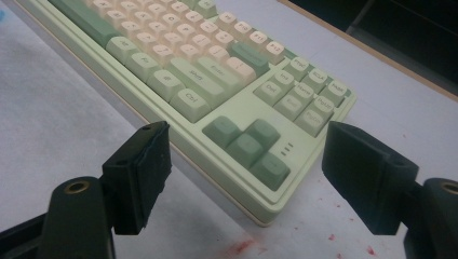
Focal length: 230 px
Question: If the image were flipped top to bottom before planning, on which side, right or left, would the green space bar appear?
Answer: Left

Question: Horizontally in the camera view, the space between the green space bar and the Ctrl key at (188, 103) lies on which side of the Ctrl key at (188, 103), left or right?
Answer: Left

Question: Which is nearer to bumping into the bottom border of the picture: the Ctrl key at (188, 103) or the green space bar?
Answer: The Ctrl key

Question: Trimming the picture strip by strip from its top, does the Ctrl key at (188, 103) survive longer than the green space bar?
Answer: Yes

